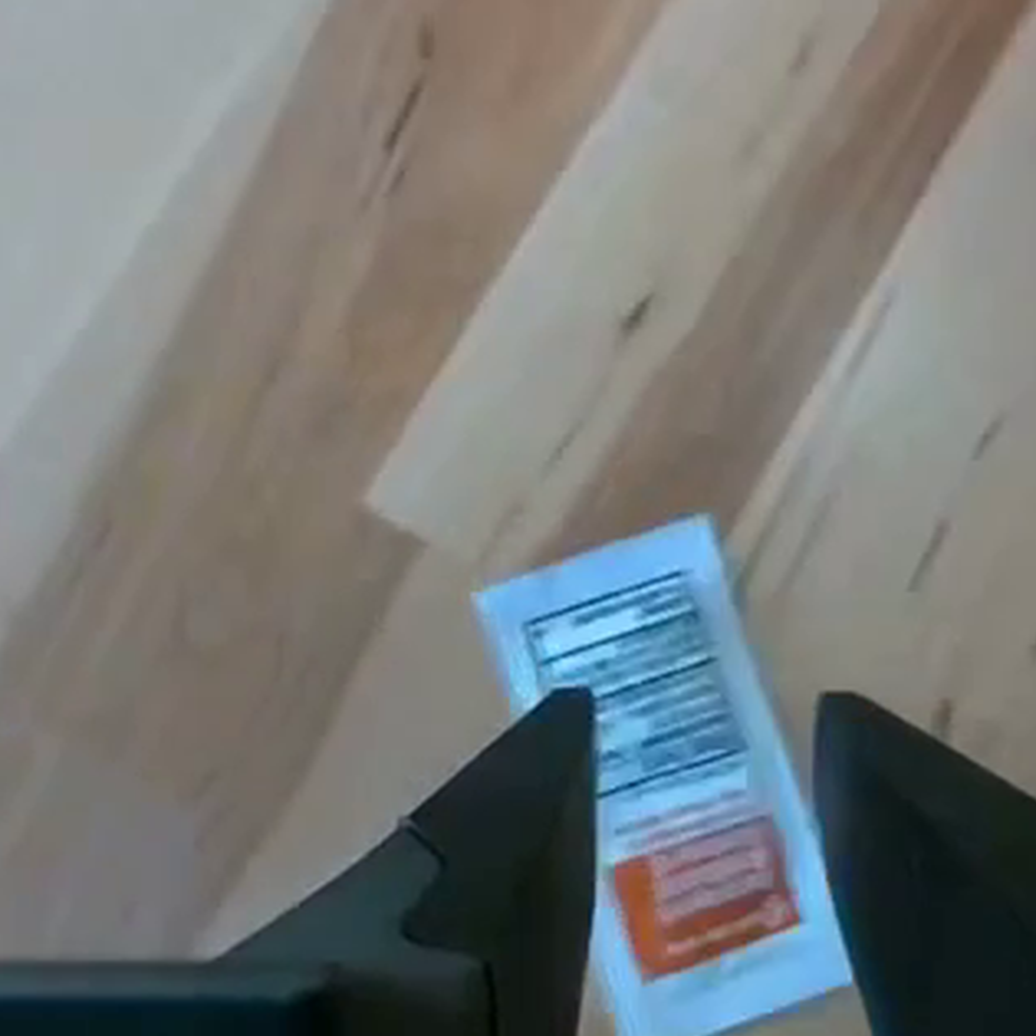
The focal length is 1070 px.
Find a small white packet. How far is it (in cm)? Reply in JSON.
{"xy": [610, 623], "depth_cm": 13.5}
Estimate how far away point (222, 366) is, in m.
0.139
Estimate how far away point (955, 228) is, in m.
0.142
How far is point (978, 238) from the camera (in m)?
0.141
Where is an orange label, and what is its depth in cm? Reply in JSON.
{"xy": [705, 899], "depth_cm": 13.2}
